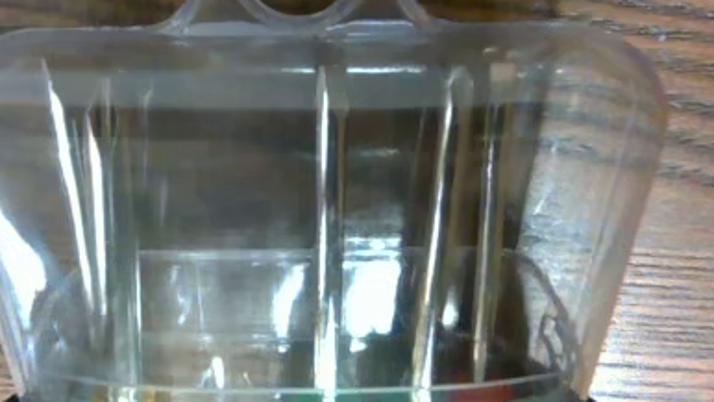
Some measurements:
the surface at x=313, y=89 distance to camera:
2.9 in
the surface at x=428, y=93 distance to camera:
3.0 in
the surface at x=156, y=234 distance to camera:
3.2 in
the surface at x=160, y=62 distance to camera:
2.8 in
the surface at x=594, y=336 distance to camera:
3.9 in
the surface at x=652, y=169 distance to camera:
3.4 in
